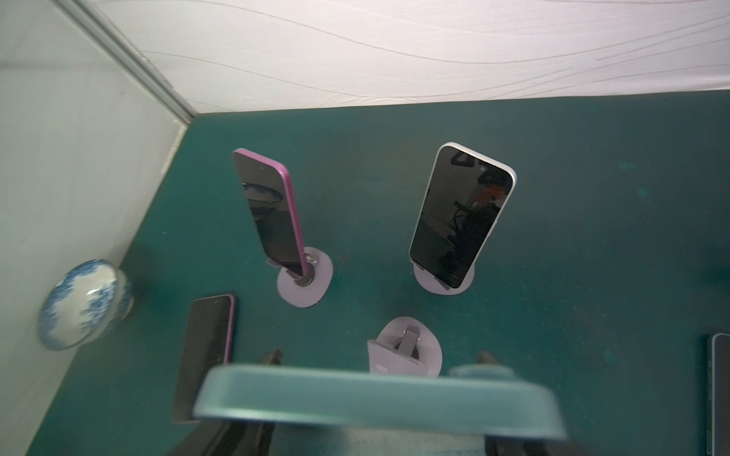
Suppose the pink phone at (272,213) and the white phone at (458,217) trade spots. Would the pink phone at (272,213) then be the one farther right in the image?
yes

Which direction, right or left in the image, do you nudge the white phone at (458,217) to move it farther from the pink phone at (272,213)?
right

